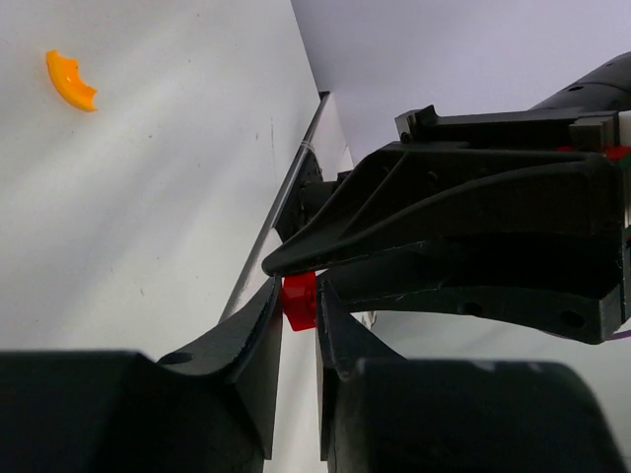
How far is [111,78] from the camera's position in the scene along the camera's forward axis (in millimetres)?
303

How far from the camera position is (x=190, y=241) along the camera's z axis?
38.7cm

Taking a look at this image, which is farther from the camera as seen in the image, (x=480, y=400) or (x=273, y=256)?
(x=273, y=256)

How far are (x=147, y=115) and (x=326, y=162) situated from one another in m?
0.452

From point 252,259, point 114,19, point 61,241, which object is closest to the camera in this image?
point 61,241

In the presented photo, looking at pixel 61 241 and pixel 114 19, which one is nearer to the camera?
pixel 61 241

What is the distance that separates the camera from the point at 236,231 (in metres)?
0.463

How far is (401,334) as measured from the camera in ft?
5.265

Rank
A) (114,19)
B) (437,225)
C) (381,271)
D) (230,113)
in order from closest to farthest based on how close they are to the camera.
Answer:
(437,225)
(381,271)
(114,19)
(230,113)

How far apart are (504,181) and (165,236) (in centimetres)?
30.8

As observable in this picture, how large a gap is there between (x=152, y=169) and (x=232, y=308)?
0.186 meters

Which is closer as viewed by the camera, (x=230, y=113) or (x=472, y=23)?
(x=230, y=113)

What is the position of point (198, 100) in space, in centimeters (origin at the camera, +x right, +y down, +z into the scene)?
(-12.1, -14.6, 40.4)

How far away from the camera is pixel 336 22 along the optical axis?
2.232 feet

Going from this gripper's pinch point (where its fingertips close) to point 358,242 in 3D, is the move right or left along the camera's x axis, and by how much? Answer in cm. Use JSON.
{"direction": "right", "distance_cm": 2.3}

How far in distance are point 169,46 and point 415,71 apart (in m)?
0.496

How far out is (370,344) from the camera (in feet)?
0.274

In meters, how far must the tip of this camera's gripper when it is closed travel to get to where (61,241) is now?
0.201

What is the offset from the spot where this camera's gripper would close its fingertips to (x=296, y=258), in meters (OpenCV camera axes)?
(-0.001, -0.010, 0.007)

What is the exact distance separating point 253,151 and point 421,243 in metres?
0.399

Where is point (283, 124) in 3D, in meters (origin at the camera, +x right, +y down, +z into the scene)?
(-0.047, -0.177, 0.596)

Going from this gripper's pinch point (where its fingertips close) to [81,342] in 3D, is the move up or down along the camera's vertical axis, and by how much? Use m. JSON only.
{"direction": "down", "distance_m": 0.056}

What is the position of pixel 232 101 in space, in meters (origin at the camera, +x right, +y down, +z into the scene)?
(-0.099, -0.165, 0.464)

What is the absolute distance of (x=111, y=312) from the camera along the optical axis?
296 mm

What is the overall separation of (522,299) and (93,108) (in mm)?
302

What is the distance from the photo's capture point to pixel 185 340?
1.229ft

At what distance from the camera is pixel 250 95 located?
505mm
